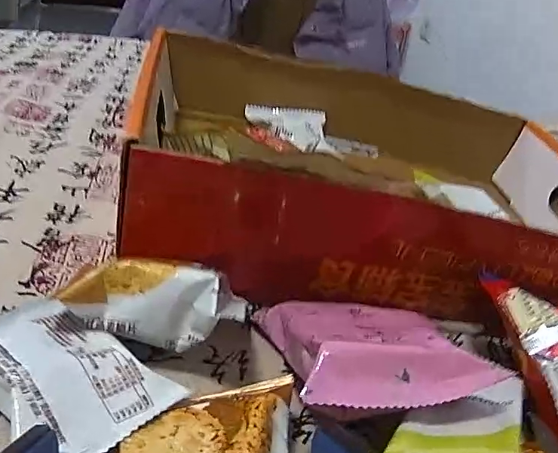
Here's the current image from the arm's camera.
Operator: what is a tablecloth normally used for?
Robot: it's used to cover and protect a table or make it look nicer.
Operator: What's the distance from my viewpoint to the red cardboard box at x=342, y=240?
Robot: I'd estimate 24.1 cm.
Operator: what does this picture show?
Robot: it shows wrapped snacks scattered on a patterned tablecloth next to an open box with more packets inside.
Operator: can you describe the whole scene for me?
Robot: an open cardboard box, red on the outside and plain brown inside, sits on a table with a few wrapped items in it. several snack packets in white, pink and other colours lie in front of it. the table is covered with a pale cloth printed with dark writing and reddish stamp-like marks, and some purple fabric is visible behind.
